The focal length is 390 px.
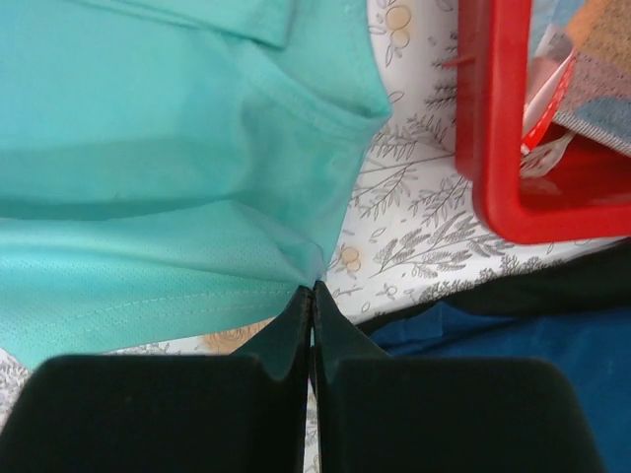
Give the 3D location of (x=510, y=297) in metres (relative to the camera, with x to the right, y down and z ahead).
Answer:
(0.120, 0.035, 0.238)

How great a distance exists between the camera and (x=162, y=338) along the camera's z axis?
0.578 feet

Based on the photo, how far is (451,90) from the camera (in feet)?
0.69

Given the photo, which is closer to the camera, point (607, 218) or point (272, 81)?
point (607, 218)

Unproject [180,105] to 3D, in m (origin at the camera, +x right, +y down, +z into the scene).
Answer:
(-0.068, -0.069, 0.196)

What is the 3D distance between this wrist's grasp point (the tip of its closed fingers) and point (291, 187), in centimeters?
7.8

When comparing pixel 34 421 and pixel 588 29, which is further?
pixel 588 29

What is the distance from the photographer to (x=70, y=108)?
191 mm

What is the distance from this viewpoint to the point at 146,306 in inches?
6.78

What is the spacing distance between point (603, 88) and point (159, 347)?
10.98 inches

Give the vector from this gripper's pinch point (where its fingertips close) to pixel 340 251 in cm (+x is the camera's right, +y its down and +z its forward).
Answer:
(1.6, -1.3, 8.5)

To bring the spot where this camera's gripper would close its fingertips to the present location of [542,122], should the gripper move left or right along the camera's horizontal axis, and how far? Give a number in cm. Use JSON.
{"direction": "right", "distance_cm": 9.4}

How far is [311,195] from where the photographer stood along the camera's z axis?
0.21m

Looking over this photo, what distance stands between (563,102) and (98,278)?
0.23m

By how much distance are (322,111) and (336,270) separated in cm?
9.3

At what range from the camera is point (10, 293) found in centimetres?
17.1

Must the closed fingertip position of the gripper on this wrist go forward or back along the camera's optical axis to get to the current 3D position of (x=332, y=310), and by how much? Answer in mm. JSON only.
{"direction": "back", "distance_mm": 38}

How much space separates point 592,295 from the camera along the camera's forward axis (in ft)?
0.75

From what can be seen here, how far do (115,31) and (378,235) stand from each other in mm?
172

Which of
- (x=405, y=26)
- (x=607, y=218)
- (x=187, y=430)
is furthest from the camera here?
(x=405, y=26)

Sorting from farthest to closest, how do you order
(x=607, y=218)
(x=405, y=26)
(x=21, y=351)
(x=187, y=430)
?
(x=405, y=26) → (x=21, y=351) → (x=607, y=218) → (x=187, y=430)

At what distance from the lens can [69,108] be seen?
7.50 inches

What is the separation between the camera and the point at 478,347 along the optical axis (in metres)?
0.23

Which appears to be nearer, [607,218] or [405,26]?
[607,218]

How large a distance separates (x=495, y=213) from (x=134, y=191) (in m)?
0.17

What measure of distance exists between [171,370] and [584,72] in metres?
0.21

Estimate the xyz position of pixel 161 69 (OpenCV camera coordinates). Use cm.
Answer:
(-7.6, -8.5, 19.0)
